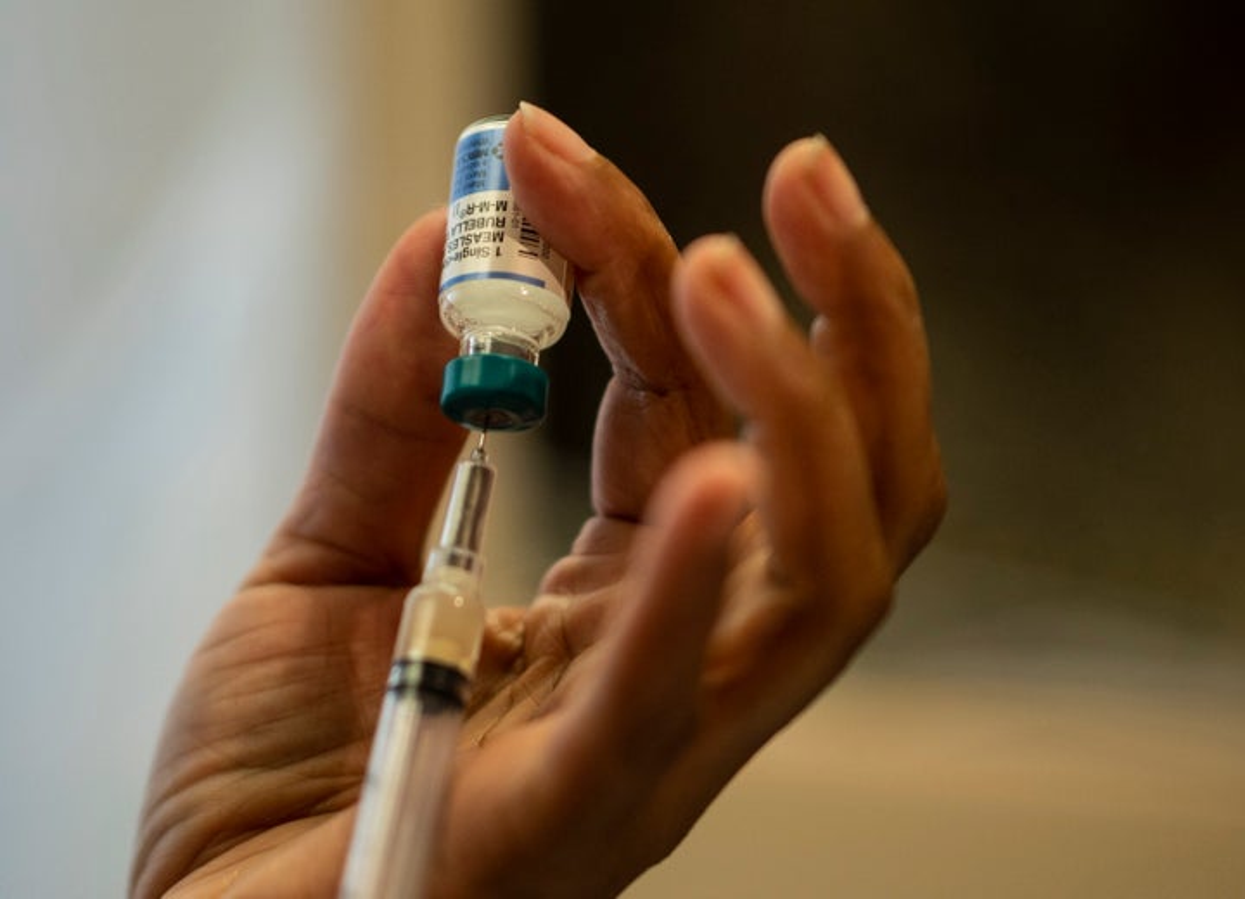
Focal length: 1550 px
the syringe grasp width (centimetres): 0.9
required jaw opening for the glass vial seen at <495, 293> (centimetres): 1.8
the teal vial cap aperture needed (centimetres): 1.4
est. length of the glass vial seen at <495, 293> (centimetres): 4.2
